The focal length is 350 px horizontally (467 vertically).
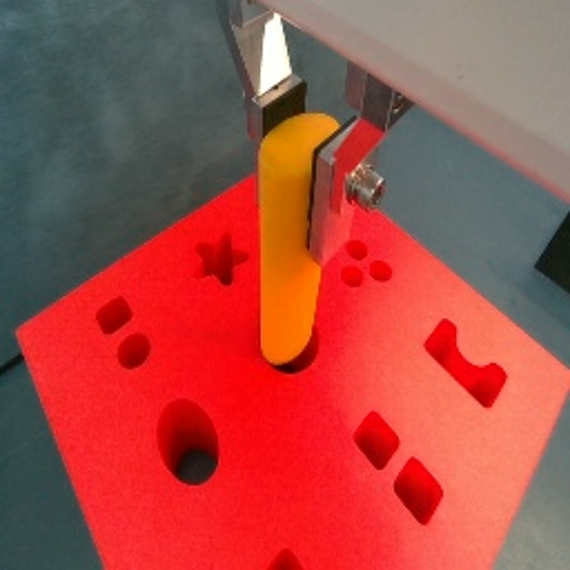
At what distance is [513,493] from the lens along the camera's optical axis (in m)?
0.164

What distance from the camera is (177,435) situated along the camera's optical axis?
0.651 ft

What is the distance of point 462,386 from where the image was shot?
0.211 metres

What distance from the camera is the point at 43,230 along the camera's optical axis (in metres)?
0.250

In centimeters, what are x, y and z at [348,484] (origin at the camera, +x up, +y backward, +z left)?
(-7.0, -16.4, -3.3)

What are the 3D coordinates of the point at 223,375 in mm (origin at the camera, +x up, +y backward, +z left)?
(-36, -191, 30)

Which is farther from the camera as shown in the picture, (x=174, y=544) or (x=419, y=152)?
(x=419, y=152)

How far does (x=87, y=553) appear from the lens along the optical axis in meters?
0.189

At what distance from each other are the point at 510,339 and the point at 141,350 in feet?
0.730

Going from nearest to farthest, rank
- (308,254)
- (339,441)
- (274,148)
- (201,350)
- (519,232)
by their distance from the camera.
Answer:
(274,148) → (308,254) → (339,441) → (201,350) → (519,232)

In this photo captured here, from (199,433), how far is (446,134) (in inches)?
15.43

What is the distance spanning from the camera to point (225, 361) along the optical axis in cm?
19.5

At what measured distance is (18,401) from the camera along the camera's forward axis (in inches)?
9.10

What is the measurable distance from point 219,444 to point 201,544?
34mm

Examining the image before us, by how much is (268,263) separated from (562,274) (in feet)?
0.954

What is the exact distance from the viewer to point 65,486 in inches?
8.10

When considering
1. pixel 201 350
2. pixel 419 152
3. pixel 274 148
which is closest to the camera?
pixel 274 148

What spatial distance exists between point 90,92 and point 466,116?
0.283 m

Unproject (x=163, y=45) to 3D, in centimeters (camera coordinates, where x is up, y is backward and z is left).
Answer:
(15.3, -29.1, 9.7)

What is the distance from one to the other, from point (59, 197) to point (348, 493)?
0.247 metres

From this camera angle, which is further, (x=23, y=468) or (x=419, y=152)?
(x=419, y=152)

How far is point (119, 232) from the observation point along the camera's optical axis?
0.909ft

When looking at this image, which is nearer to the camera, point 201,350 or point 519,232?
point 201,350
